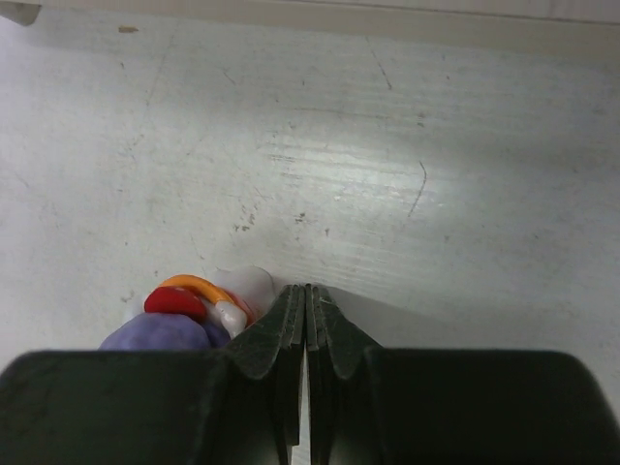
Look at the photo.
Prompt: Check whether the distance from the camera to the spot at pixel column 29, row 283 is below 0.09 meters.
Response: no

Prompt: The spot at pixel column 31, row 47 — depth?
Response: 0.207 meters

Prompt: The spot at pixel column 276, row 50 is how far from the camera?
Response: 0.153 meters

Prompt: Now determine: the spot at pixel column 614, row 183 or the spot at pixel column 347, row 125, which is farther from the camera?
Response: the spot at pixel column 347, row 125

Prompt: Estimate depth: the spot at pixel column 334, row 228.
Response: 0.148 meters

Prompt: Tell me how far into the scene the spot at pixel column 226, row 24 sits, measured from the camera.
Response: 0.161 meters

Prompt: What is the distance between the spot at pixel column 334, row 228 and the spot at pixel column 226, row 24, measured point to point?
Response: 0.099 meters

